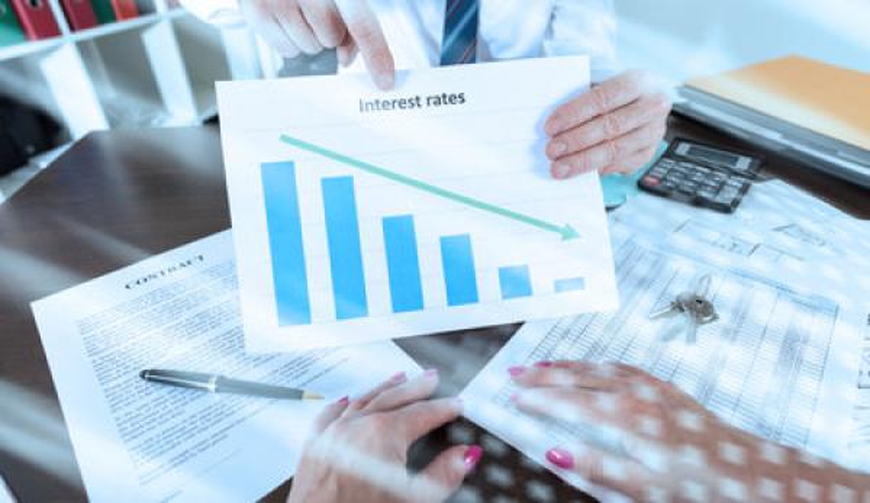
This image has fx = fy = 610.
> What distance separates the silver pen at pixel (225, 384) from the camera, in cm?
Roughly 41.8 cm.
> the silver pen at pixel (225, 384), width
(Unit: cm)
Around 1.0 cm across.
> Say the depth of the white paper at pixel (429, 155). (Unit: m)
About 0.476 m.
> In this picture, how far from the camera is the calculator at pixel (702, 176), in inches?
About 25.0 in from the camera.
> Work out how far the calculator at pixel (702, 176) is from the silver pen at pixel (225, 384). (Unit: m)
roughly 0.506 m
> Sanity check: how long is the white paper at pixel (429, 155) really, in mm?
Around 290 mm long.
